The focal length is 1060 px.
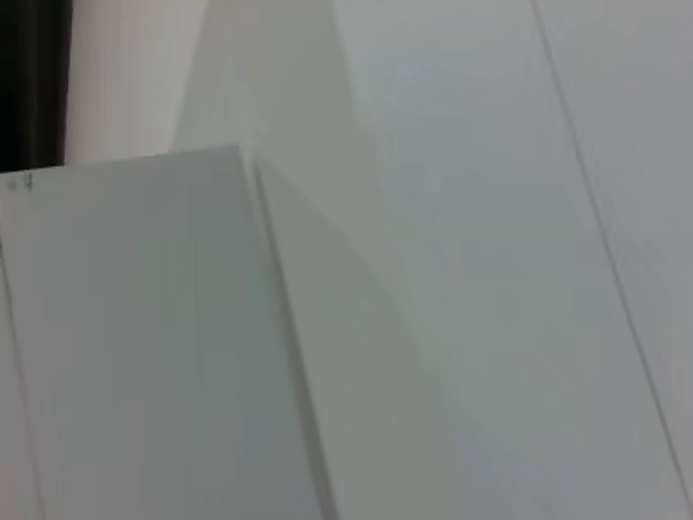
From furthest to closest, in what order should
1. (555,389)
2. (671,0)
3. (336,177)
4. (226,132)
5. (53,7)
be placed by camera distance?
(53,7), (226,132), (336,177), (555,389), (671,0)

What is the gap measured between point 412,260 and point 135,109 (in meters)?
1.398

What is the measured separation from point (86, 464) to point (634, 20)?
97.9cm

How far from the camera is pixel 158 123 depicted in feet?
6.765

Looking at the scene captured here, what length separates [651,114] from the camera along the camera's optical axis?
0.632 m

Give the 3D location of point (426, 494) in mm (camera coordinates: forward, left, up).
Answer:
(1048, -80, -235)

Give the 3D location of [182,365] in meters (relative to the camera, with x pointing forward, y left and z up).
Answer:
(1.420, 0.220, -0.141)

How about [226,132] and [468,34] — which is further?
[226,132]

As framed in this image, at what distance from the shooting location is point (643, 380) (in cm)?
66.9

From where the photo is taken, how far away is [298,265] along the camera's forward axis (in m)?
1.366

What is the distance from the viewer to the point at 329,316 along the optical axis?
1269 mm

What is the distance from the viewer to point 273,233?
145.2 cm

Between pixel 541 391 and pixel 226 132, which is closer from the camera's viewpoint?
pixel 541 391

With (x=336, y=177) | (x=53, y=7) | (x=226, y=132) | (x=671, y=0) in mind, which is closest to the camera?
(x=671, y=0)

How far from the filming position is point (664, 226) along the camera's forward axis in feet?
2.075

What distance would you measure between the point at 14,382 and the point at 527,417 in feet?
2.663

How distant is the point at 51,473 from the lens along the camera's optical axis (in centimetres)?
136.3

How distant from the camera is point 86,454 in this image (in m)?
1.374

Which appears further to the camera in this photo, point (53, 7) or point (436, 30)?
point (53, 7)

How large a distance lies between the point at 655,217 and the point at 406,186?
37.8 cm

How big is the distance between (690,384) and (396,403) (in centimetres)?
50.1

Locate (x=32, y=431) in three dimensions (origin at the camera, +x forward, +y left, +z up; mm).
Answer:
(1377, 407, -223)

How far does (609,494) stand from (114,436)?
824 mm
